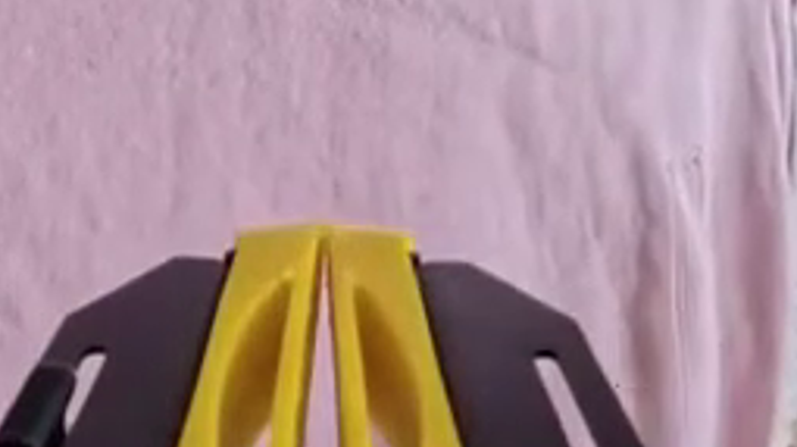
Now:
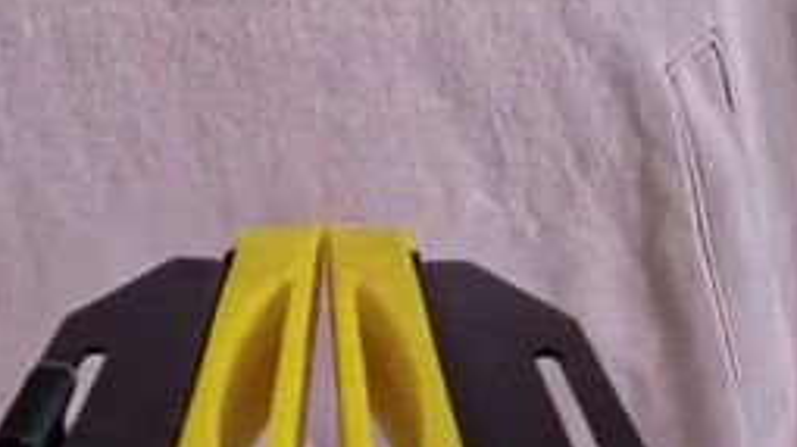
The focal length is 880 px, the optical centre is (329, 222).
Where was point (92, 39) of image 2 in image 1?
[274, 8]
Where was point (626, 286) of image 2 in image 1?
[617, 338]
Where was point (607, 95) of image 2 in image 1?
[625, 175]
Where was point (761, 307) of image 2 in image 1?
[705, 390]
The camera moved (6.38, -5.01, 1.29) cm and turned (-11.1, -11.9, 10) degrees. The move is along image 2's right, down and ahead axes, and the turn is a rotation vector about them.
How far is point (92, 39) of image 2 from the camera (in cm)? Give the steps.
Same point in image 1: (274, 8)
Lens distortion: too large to triangulate
Estimated depth ≈ 17.3 cm
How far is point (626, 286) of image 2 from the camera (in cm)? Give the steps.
Same point in image 1: (617, 338)
Lens distortion: too large to triangulate
Estimated depth ≈ 22.9 cm
